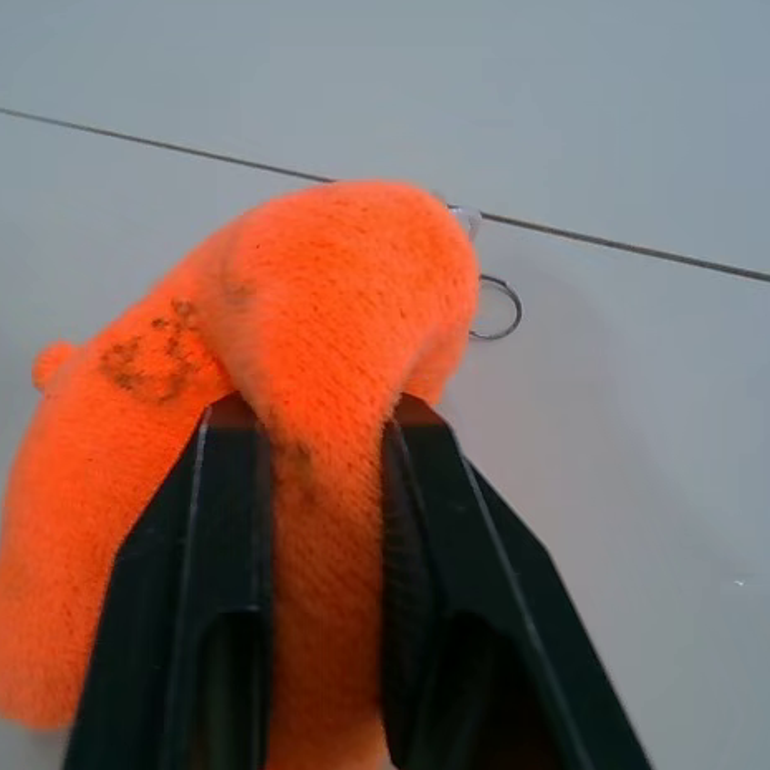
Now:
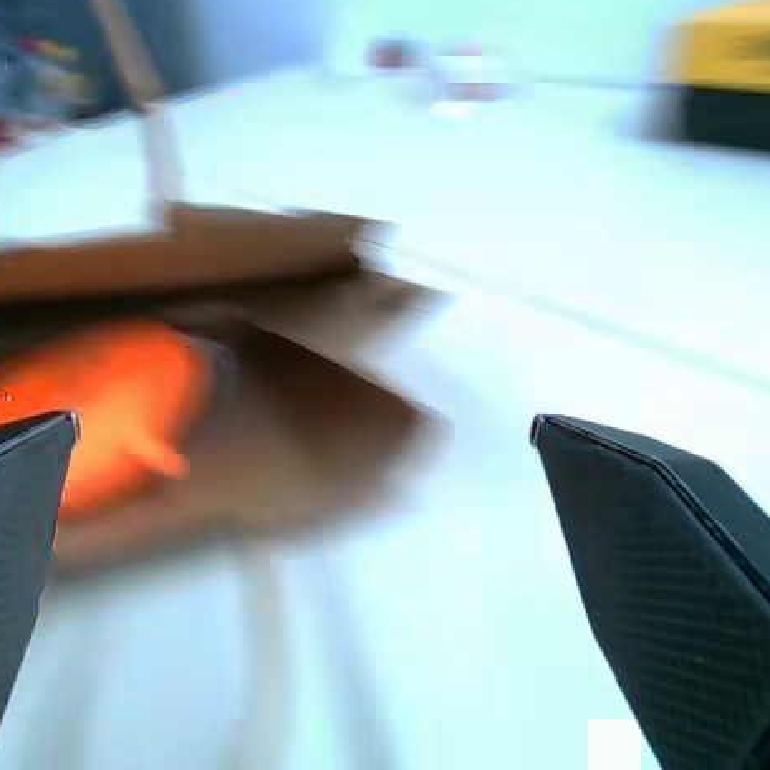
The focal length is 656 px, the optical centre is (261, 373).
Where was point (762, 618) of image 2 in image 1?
on the gripper
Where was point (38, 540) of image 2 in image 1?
on the gripper
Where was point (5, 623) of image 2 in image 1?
on the gripper
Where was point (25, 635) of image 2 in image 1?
on the gripper
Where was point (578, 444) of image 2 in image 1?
on the gripper
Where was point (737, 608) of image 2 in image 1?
on the gripper
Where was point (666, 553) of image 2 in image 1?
on the gripper
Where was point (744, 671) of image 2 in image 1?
on the gripper
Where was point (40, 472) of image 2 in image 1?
on the gripper
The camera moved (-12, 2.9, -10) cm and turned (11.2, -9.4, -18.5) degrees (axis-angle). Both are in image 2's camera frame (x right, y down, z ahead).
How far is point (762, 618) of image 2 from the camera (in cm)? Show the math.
Same point in image 1: it moves with the camera, so can't triangulate
Depth: about 5.7 cm
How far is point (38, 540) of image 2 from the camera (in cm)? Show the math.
Same point in image 1: it moves with the camera, so can't triangulate
Depth: about 8.9 cm
